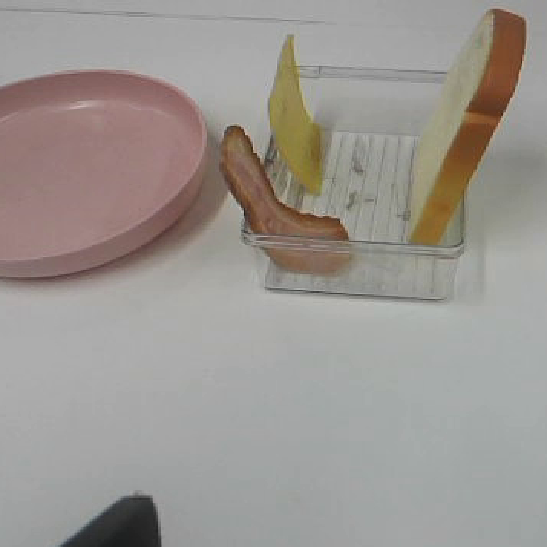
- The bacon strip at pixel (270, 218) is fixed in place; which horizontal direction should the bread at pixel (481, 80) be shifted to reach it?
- left
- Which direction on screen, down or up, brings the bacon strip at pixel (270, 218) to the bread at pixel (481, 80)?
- up
